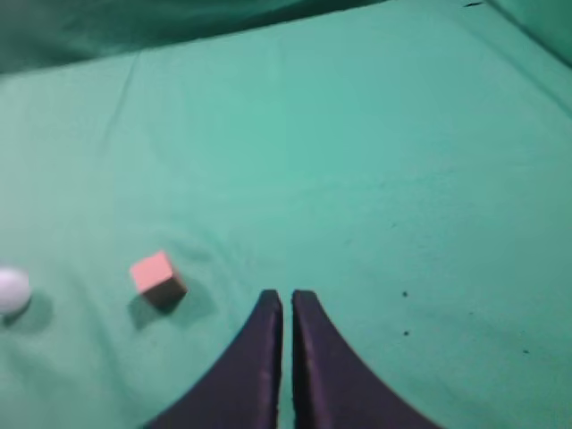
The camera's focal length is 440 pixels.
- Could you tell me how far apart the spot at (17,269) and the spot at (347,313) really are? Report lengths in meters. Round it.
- Roughly 0.32 m
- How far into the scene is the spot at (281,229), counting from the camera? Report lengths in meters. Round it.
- Roughly 0.40 m
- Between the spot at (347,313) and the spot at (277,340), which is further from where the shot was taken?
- The spot at (347,313)
